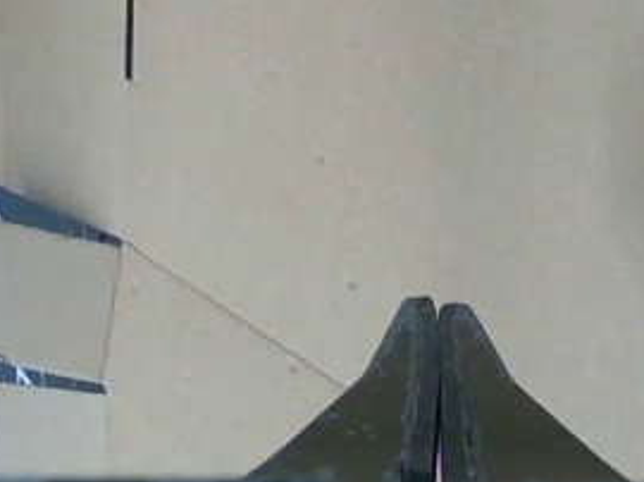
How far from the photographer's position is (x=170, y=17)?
0.29 meters

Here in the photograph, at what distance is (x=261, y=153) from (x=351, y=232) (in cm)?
4.0

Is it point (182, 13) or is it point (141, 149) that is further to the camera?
point (141, 149)

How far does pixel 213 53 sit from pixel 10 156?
147 millimetres

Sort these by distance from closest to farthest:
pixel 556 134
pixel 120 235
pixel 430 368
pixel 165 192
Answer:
pixel 430 368, pixel 556 134, pixel 165 192, pixel 120 235

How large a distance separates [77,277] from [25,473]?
0.492 feet

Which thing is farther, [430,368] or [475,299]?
[475,299]

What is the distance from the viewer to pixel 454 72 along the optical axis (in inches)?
8.55

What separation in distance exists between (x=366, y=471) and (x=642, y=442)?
0.458ft

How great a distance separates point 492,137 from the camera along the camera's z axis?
0.21 meters

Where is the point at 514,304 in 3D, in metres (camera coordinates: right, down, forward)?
(0.046, 0.015, 0.220)

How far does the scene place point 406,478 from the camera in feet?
0.26

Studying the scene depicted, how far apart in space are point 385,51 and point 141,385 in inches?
7.07

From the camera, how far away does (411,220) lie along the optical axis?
238 millimetres

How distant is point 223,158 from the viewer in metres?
0.29

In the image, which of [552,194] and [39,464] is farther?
[39,464]

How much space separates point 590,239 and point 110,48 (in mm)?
190

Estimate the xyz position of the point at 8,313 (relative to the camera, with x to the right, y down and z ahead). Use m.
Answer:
(-0.114, 0.026, 0.363)

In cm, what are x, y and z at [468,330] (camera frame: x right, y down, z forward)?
(2.0, 1.2, 12.6)

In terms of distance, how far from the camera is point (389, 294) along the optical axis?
0.25 metres

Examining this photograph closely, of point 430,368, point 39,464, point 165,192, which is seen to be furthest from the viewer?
point 39,464

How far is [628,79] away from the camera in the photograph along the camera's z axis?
18.4 centimetres

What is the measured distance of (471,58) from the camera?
0.697 feet
